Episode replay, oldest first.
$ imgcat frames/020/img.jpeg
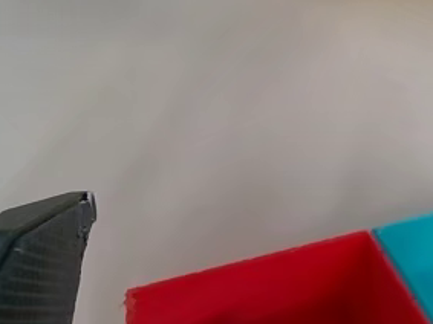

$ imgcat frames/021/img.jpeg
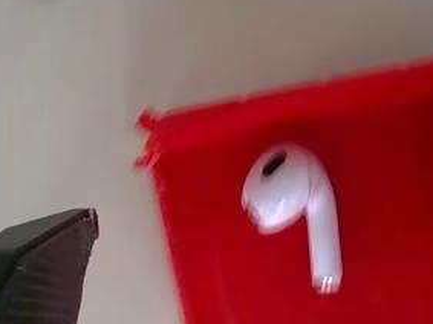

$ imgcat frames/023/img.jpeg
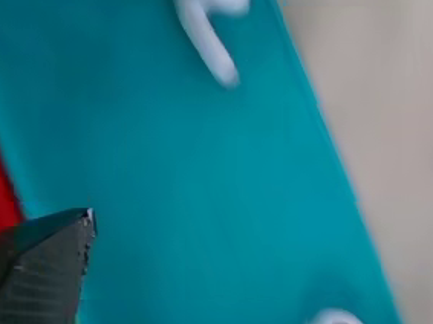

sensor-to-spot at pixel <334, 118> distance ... 192 millimetres
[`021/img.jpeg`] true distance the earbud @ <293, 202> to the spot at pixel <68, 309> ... 68 millimetres
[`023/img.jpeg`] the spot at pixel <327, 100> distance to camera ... 192 millimetres
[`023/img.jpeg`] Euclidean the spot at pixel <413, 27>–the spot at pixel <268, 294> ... 103 millimetres
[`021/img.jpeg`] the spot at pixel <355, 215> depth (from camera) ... 158 millimetres
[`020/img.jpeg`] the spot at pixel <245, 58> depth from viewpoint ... 317 millimetres
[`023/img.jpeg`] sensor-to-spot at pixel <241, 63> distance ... 188 millimetres
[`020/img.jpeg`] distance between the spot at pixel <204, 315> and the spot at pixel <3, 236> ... 113 millimetres
